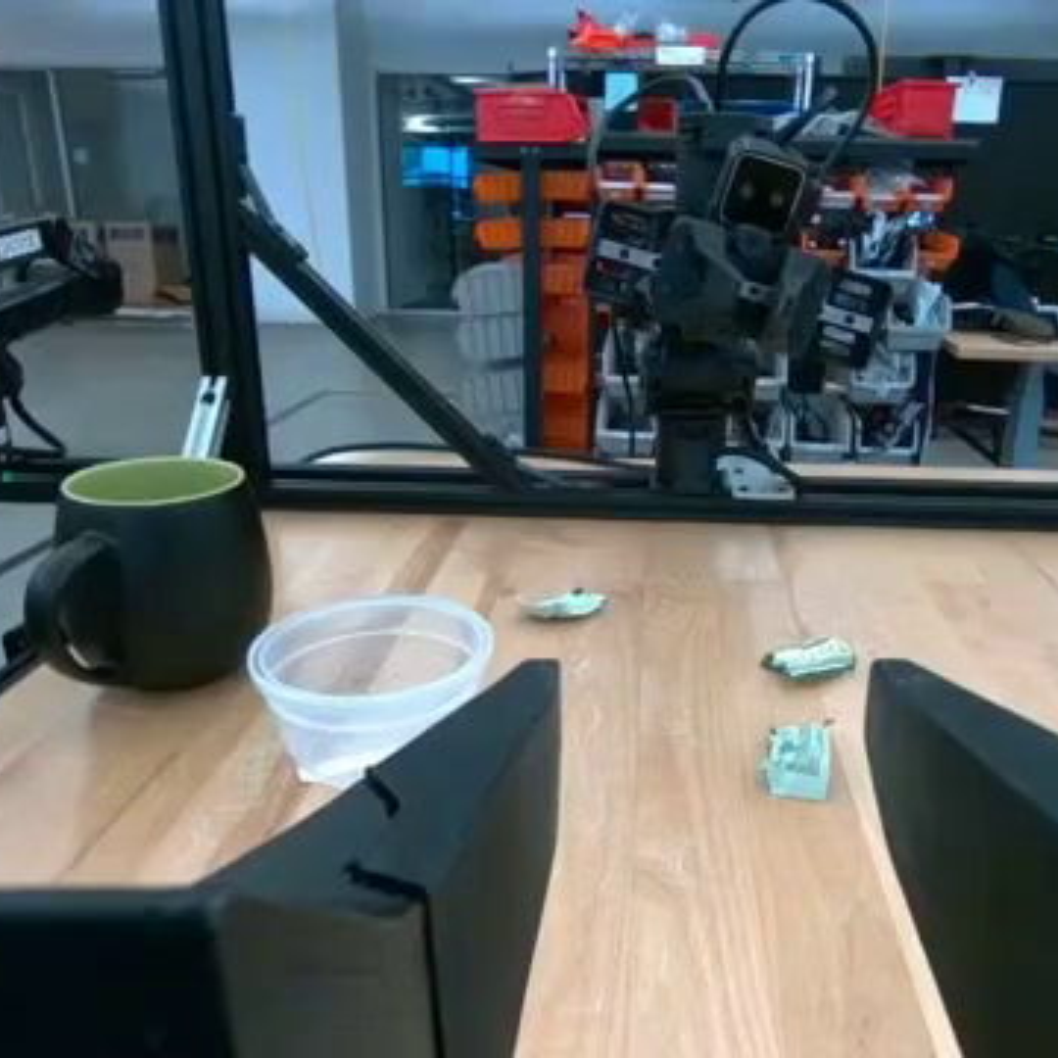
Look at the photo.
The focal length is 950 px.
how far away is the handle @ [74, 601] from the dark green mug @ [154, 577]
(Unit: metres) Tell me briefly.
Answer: The dark green mug @ [154, 577] and the handle @ [74, 601] are 0.034 m apart.
